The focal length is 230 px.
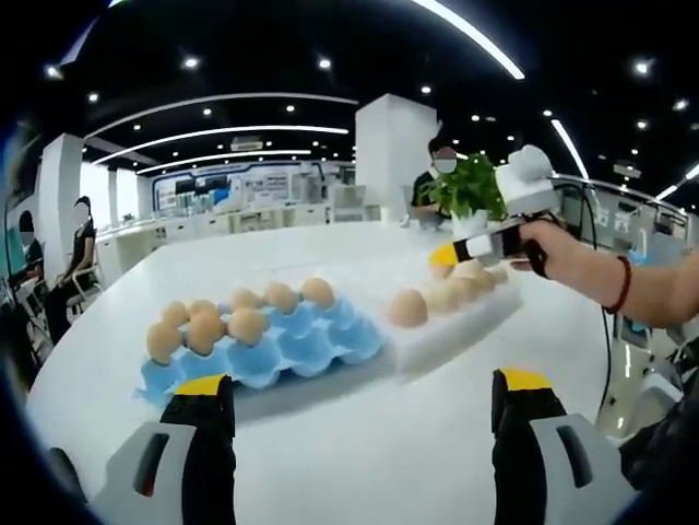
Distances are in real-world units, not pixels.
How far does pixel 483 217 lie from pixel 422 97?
12.296 feet

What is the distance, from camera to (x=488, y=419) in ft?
0.451

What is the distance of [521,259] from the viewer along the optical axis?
9.92 inches

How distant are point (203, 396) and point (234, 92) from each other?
4343 mm

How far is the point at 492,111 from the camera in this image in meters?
3.054

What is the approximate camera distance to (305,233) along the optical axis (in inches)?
37.15

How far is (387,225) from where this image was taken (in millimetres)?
1174

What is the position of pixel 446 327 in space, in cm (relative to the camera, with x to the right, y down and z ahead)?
(9.4, 6.4, 23.0)

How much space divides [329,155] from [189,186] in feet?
12.842

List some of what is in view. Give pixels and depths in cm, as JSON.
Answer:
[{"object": "white desk", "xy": [360, 448], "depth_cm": 12.7}, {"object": "light blue moulded egg tray", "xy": [286, 341], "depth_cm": 19.8}]

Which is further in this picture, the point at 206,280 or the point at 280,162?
the point at 280,162

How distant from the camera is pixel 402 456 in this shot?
11.9 cm

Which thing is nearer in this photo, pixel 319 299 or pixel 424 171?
pixel 319 299

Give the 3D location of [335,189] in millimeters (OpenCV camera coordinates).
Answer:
(-307, -1082, 3092)

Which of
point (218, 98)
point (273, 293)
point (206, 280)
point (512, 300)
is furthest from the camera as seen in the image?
point (218, 98)

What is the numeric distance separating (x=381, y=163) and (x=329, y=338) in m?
3.645

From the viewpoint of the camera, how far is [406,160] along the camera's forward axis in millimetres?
3362

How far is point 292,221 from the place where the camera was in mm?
2886
